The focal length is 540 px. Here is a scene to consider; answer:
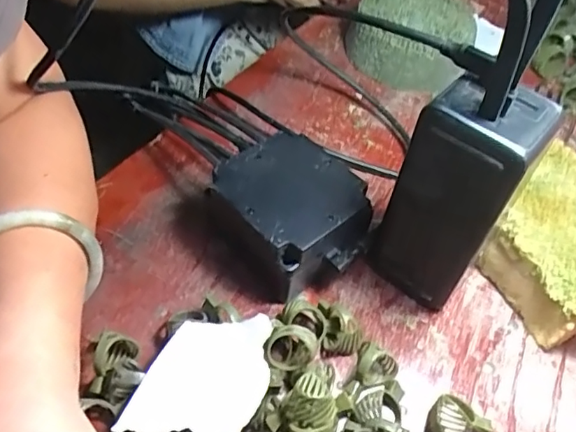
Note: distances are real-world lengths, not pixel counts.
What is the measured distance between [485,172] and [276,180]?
0.404ft

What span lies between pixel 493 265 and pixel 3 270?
0.28 metres

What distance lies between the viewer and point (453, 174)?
10.38 inches

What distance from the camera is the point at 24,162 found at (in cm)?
29.3

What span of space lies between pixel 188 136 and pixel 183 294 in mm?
106

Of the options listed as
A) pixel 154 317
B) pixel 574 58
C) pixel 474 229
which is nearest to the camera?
pixel 474 229

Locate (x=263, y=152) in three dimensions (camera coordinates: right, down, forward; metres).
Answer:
(-0.015, -0.040, 0.337)

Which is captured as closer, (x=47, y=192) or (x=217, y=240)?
(x=47, y=192)

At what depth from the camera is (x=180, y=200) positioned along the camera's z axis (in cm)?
36.8

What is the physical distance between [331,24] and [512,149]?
0.999 feet

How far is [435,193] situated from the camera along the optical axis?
11.07 inches

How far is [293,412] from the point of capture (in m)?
0.25

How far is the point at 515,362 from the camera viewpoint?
0.32m

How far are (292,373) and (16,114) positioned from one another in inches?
8.37

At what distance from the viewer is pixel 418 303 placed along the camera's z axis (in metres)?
0.33

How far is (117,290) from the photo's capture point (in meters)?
0.32

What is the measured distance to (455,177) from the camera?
0.26 metres

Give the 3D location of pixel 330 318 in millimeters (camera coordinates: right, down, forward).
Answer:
(24, 59, 311)

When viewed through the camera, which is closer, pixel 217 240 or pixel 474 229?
pixel 474 229

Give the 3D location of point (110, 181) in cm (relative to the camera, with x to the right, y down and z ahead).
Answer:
(-12.3, -2.4, 37.6)

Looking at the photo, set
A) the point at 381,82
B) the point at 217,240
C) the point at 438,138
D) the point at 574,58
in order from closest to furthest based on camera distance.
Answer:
the point at 438,138 < the point at 217,240 < the point at 381,82 < the point at 574,58

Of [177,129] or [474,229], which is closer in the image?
[474,229]

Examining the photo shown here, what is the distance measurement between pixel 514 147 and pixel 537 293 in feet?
0.40
